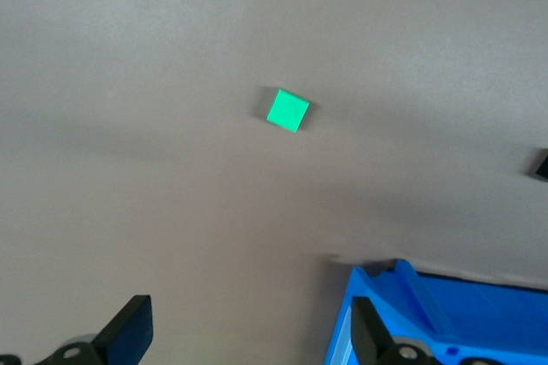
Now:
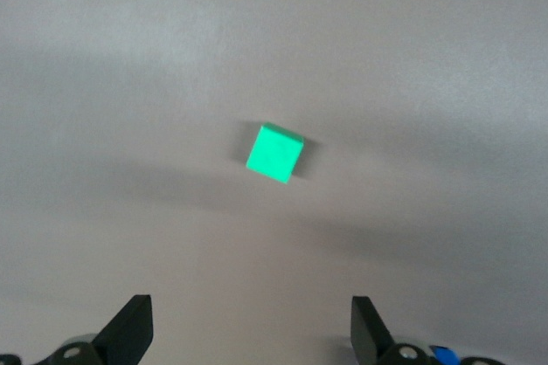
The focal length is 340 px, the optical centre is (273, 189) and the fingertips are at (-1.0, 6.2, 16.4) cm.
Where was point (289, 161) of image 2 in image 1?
[298, 116]
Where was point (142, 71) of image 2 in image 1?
[183, 44]
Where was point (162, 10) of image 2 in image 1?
out of view
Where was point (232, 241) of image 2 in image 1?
[250, 178]
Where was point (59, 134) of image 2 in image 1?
[112, 92]
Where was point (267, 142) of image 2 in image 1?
[283, 101]
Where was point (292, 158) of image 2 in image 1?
[300, 114]
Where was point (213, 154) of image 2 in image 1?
[238, 110]
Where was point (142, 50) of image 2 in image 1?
[184, 28]
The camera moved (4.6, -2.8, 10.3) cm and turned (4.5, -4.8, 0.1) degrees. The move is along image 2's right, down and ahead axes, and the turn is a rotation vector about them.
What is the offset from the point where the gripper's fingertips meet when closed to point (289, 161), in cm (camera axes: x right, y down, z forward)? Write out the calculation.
Same point in image 1: (298, 116)
Lens distortion: small
With the camera's turn undone = (298, 116) rotated by (-4.5, 4.8, -0.1) degrees = (326, 143)
Shift in x = 326 - 289 = 37 px
Pixels from centre = 326 - 273 = 53 px
Depth = (focal length × move right - pixels from centre × move ahead) / shift = (340 × 4.6 - 53 × 10.3) / 37 = (1564 - 545.9) / 37 = 1018.1 / 37 = 27.5 cm
Right of the camera = (x - centre x) × depth / focal length = (289 - 273) × 27.5 / 340 = 1.3 cm
Down from the camera = (y - centre y) × depth / focal length = (161 - 189) × 27.5 / 340 = -2.3 cm
From the fingertips = (right, down, depth) - fingertips = (1.3, -2.3, 27.5) - (-1.0, 6.2, 16.4) = (2.3, -8.5, 11.1) cm
Between the fingers? no
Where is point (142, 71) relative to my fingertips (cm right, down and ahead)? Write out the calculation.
Same point in image 1: (183, 44)
Lens distortion: small
With the camera's turn undone = (183, 44) rotated by (-4.5, 4.8, -0.1) degrees = (215, 77)
Shift in x = 215 - 142 = 73 px
Pixels from centre = 215 - 273 = -58 px
Depth = (focal length × move right - pixels from centre × move ahead) / shift = (340 × 4.6 - (-58) × 10.3) / 73 = (1564 - (-597.4)) / 73 = 2161.4 / 73 = 29.6 cm
Right of the camera ≈ -11.5 cm
Down from the camera ≈ -10.4 cm
From the fingertips = (right, down, depth) - fingertips = (-11.5, -10.4, 29.6) - (-1.0, 6.2, 16.4) = (-10.5, -16.6, 13.2) cm
Between the fingers? no
